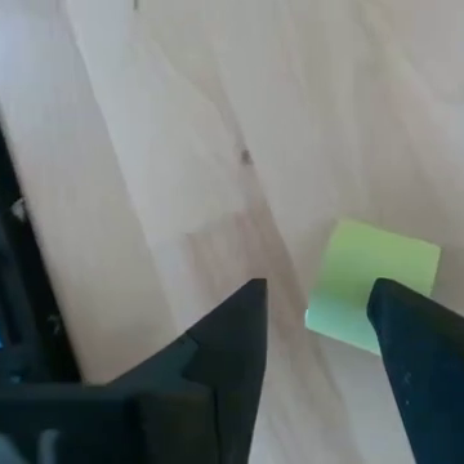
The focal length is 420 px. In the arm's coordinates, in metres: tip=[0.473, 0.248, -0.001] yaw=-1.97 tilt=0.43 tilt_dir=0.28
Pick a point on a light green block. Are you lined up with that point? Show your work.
Light green block: pixel (382, 263)
Going straight down, the gripper lands at: (328, 303)
Gap right in the picture ≈ 0.014 m
Gap up in the picture ≈ 0.011 m
Picture right, in the arm's axes = (cos(yaw), sin(yaw)) = (cos(-1.97), sin(-1.97)) = (-0.389, -0.921)
Picture up, in the arm's axes = (-sin(yaw), cos(yaw)) = (0.921, -0.389)
Move = gap right × picture right + gap up × picture up = 0.014 × (-0.389, -0.921) + 0.011 × (0.921, -0.389) = (0.005, -0.017) m
Goal = tip + move = (0.473, 0.248) + (0.005, -0.017) = (0.478, 0.231) m
Length of the move = √(0.005² + (-0.017)²) = 0.018 m
Lined up (within 0.02 m)? 0.018 < 0.02, so yes
